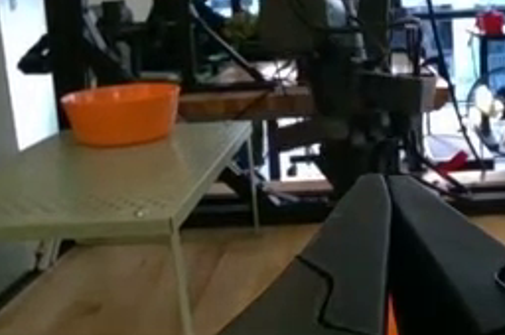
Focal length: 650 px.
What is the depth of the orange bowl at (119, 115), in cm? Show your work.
Actual span ~ 10.3 cm
Opposite edges: (72, 122), (176, 108)
Apparent span = sqrt((176 - 72)**2 + (122 - 108)**2) = 105 px
Distance = focal length * actual span / apparent span = 650 * 10.3 / 105 = 63.8 cm
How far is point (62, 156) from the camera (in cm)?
59.9
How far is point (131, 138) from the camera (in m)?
0.64
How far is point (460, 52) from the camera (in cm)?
415.7
